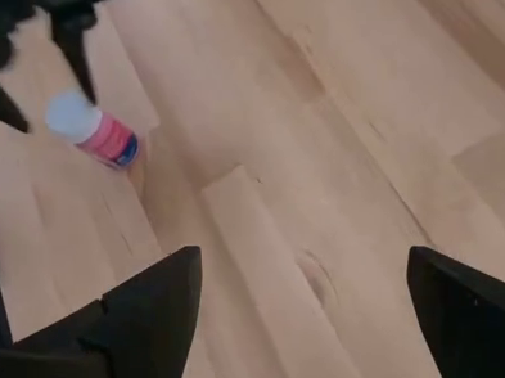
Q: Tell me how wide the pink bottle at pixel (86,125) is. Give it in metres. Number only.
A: 0.033
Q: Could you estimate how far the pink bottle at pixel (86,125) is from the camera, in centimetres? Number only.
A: 31.3
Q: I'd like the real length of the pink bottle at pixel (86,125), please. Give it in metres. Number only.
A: 0.081
